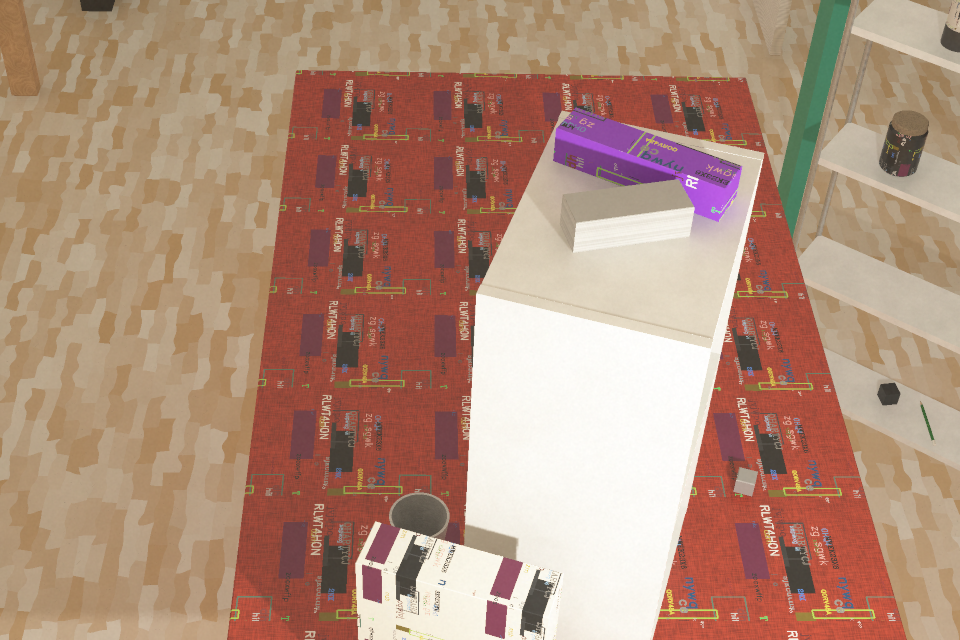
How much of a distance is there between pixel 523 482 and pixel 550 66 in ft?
9.590

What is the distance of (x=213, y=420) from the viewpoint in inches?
122.95

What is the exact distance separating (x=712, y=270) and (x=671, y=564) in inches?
21.89

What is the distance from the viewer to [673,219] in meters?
1.312

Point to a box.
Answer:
(645,160)

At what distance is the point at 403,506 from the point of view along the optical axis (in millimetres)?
1706

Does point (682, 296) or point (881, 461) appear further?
point (881, 461)

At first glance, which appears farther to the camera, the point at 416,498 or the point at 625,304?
the point at 416,498

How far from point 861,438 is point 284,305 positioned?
1.600 m

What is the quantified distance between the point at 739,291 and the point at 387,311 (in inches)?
20.75

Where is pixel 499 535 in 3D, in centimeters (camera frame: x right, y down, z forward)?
(2.0, 22.6, 148.5)

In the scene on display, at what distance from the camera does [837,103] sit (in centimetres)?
410.5

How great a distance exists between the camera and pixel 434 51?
422.4 centimetres

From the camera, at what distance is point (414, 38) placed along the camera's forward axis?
4272 mm

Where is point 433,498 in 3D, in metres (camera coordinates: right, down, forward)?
(-0.056, 0.214, 1.702)

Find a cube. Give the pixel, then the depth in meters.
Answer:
(745,481), 1.821 meters

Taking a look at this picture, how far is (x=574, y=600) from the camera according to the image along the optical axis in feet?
4.988

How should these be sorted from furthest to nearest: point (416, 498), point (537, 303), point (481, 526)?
1. point (416, 498)
2. point (481, 526)
3. point (537, 303)

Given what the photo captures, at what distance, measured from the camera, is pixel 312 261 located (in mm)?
2135
